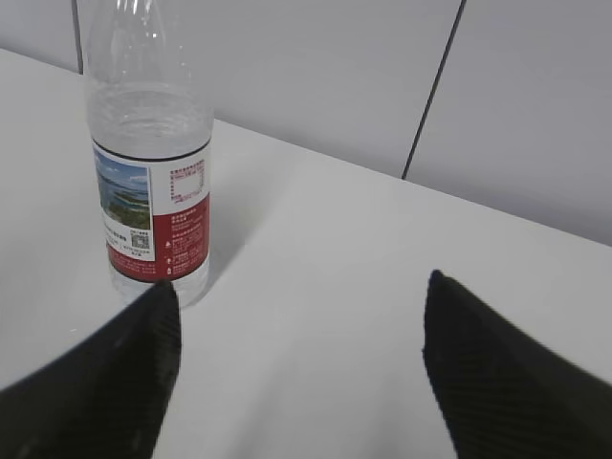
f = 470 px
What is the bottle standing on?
A white surface
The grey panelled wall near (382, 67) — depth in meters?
0.457
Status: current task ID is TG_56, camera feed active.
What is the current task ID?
The current task ID is TG_56.
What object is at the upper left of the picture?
Bottle
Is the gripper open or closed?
It is open
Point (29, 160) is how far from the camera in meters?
0.427
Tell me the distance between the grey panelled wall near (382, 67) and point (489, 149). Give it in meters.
0.134
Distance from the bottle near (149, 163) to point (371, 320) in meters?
0.188
